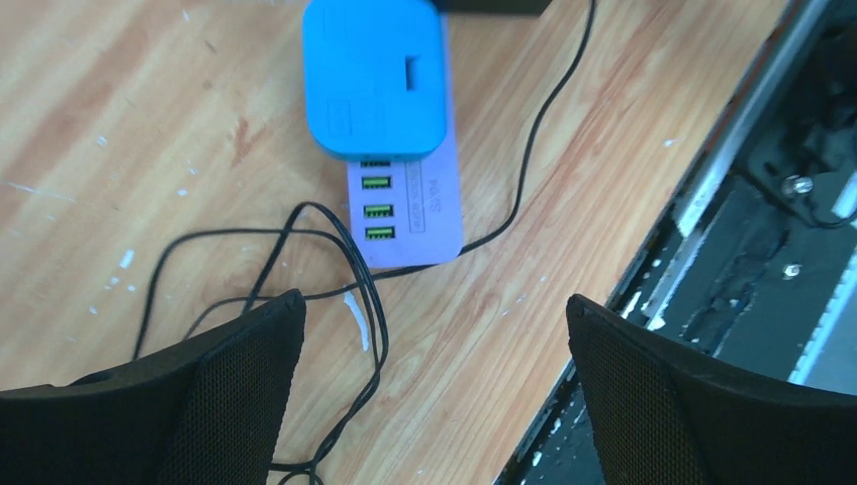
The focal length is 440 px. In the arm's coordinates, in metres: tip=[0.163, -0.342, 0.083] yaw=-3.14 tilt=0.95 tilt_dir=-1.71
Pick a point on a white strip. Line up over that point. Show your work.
White strip: pixel (349, 295)
Spot straight below the gripper: (407, 292)
Gap right in the picture ≈ -0.029 m
Gap up in the picture ≈ -0.002 m
Picture right, in the arm's axes = (cos(yaw), sin(yaw)) = (cos(-3.14), sin(-3.14)) = (-1.000, -0.002)
Picture up, in the arm's axes = (-sin(yaw), cos(yaw)) = (0.002, -1.000)
Move = gap right × picture right + gap up × picture up = -0.029 × (-1.000, -0.002) + (-0.002) × (0.002, -1.000) = (0.029, 0.002) m
Target = tip + move = (0.163, -0.342) + (0.029, 0.002) = (0.192, -0.340) m
Length of the move = √(0.029² + 0.002²) = 0.029 m
Lined up already (within 0.02 m)? 0.029 ≥ 0.02, so no
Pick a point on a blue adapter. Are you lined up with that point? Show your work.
Blue adapter: pixel (373, 39)
Spot straight below the gripper: (407, 292)
Gap right in the picture ≈ -0.023 m
Gap up in the picture ≈ 0.100 m
Picture right, in the arm's axes = (cos(yaw), sin(yaw)) = (cos(-3.14), sin(-3.14)) = (-1.000, -0.002)
Picture up, in the arm's axes = (-sin(yaw), cos(yaw)) = (0.002, -1.000)
Move = gap right × picture right + gap up × picture up = -0.023 × (-1.000, -0.002) + 0.100 × (0.002, -1.000) = (0.023, -0.100) m
Target = tip + move = (0.163, -0.342) + (0.023, -0.100) = (0.186, -0.442) m
Length of the move = √(0.023² + (-0.100)²) = 0.103 m
Lined up (within 0.02 m)? 0.103 ≥ 0.02, so no
